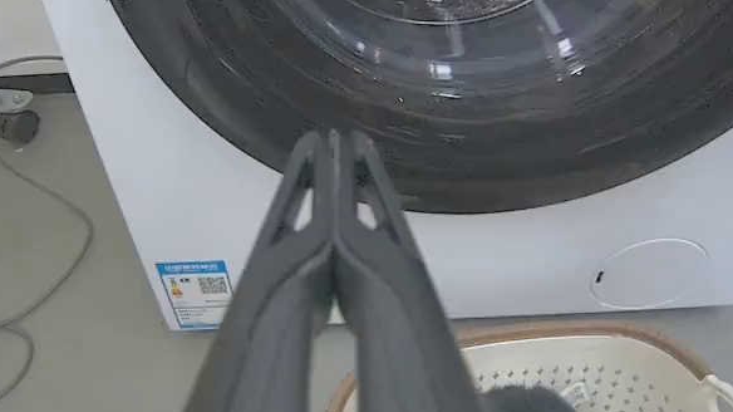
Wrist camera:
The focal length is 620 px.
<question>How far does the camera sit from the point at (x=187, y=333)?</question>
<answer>around 72.0 cm</answer>
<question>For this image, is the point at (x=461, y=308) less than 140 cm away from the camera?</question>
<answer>yes</answer>
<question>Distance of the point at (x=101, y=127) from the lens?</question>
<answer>around 48.0 cm</answer>
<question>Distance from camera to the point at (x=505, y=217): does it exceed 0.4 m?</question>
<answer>yes</answer>
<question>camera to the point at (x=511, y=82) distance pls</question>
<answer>around 46.1 cm</answer>
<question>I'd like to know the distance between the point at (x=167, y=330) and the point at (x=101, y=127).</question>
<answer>around 32.0 cm</answer>
